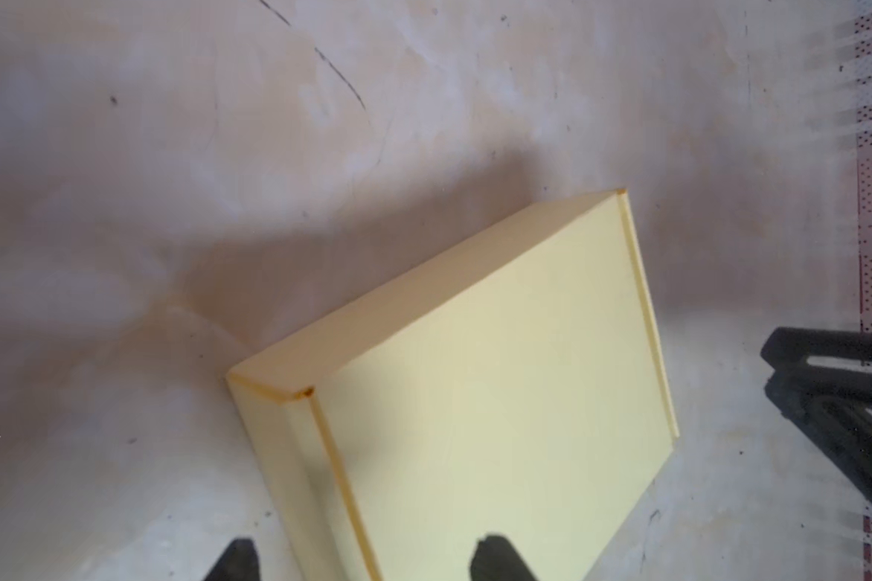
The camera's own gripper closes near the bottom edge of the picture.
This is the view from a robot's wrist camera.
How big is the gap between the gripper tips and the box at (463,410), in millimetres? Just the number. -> 52
